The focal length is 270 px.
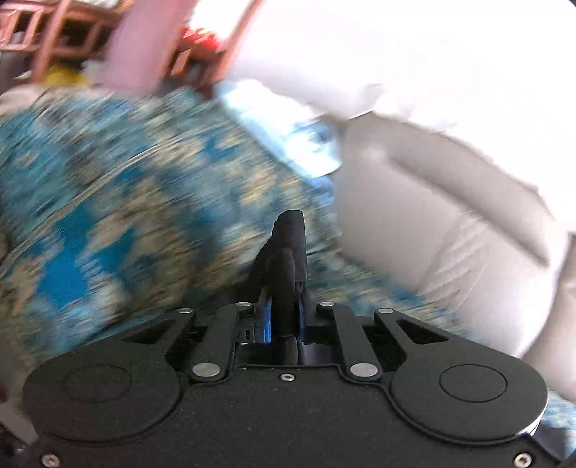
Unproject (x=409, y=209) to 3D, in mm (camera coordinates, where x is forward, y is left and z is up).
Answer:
(539, -264, 35)

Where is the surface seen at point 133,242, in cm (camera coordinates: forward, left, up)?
(19.7, 12.9, -1.3)

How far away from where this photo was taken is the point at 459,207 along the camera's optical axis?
523 millimetres

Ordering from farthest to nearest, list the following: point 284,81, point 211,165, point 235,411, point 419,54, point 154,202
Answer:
point 284,81 > point 419,54 > point 211,165 > point 154,202 > point 235,411

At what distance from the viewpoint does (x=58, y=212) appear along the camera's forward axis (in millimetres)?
141

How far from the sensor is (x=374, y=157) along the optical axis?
0.600m

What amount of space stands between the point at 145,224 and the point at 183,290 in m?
0.073

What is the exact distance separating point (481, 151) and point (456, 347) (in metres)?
0.656

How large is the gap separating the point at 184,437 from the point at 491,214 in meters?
0.690

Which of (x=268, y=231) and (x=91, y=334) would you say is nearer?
(x=91, y=334)

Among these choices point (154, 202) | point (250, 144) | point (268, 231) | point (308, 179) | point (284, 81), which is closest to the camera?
point (154, 202)

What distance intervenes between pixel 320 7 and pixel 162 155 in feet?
3.185

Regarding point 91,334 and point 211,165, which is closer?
point 91,334

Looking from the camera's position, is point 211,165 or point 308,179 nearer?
point 211,165

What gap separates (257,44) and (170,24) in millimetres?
644

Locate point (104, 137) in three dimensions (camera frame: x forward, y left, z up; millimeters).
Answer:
(196, 170, 82)

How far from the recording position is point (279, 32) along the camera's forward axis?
0.863 m

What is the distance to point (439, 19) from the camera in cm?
57.4

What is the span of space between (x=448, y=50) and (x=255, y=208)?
780mm

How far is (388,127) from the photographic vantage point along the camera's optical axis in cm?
59.2

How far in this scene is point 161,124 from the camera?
0.889 ft

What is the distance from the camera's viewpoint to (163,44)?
0.402m

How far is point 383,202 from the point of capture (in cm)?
56.0
